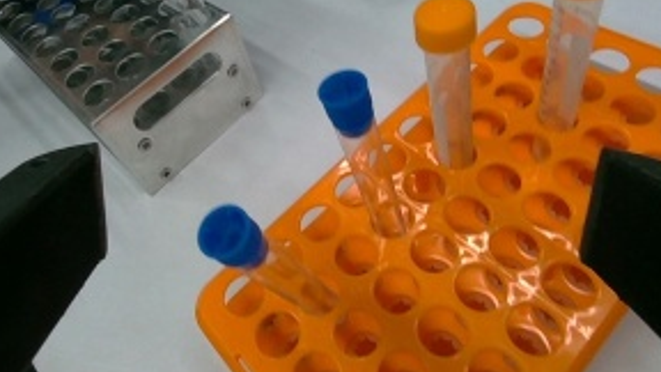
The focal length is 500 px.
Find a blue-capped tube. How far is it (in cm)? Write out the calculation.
Location: (343, 90)
Opposite edges: (347, 160), (385, 149)
Size in pixels = √((385 - 347)² + (160 - 149)²) = 40 px
Real size ≈ 1.4 cm
Distance = focal length · real size / size in pixels = 500 · 1.4 / 40 = 17.5 cm
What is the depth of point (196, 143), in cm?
32.2
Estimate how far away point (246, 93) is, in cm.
33.4
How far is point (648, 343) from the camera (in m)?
0.207
